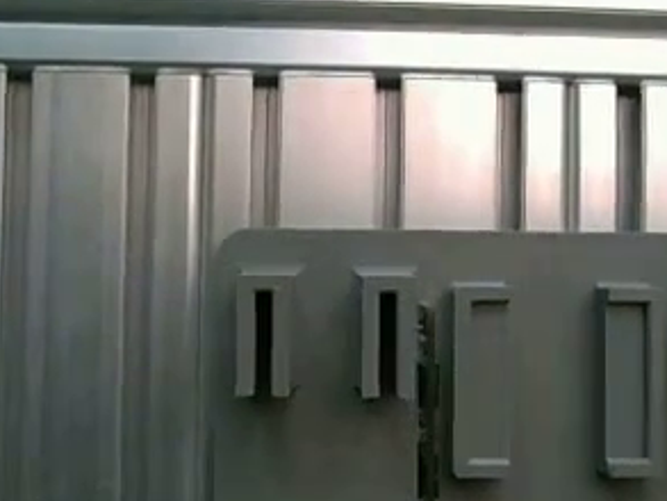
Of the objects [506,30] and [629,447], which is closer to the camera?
[629,447]

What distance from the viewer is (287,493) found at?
28.2 centimetres

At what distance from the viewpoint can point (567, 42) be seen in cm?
29.2

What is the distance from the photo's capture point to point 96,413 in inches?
11.31

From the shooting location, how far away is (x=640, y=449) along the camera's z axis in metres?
0.273

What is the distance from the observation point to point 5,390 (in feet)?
0.943

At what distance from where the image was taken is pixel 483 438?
27.3 centimetres

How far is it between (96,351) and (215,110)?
0.085 metres

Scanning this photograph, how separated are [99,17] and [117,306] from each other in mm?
96

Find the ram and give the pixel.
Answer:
(429, 447)

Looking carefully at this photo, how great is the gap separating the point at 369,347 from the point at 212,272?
5.8 cm

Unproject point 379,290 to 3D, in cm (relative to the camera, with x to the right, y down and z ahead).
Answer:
(1.3, 1.2, 26.3)

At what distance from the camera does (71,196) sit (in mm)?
290

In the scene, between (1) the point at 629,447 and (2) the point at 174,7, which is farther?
(2) the point at 174,7

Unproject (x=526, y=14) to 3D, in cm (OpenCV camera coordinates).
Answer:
(6.3, -7.7, 29.3)

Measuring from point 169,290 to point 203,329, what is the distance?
17mm

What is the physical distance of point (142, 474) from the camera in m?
0.287
